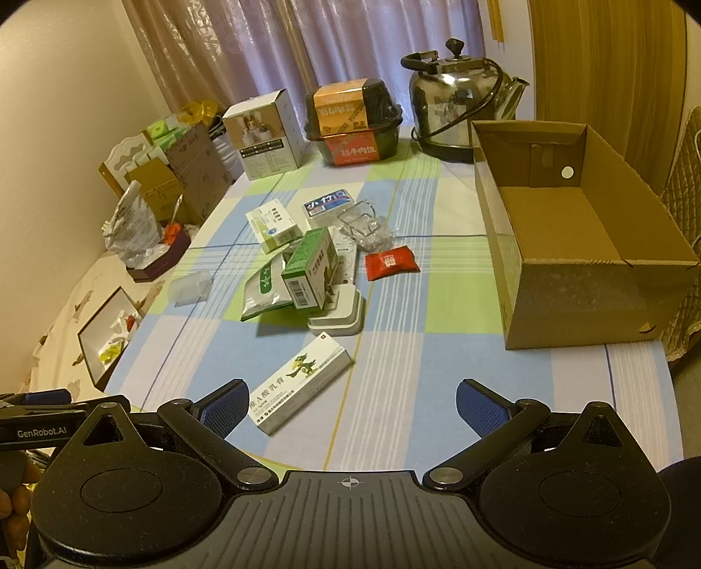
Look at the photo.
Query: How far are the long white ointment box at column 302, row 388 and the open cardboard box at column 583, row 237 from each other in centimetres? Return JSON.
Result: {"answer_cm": 44.6}
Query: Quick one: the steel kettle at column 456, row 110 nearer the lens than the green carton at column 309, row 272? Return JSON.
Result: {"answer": false}
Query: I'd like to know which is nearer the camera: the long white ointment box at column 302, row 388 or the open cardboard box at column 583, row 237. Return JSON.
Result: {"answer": "long white ointment box"}
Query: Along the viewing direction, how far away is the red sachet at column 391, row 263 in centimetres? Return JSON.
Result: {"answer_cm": 43.4}
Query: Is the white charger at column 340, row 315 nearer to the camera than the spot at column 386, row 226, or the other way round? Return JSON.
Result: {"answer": "white charger at column 340, row 315"}
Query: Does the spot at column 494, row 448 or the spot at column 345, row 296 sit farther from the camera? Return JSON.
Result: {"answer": "spot at column 345, row 296"}
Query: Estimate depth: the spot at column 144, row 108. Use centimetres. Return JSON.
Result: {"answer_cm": 153.6}
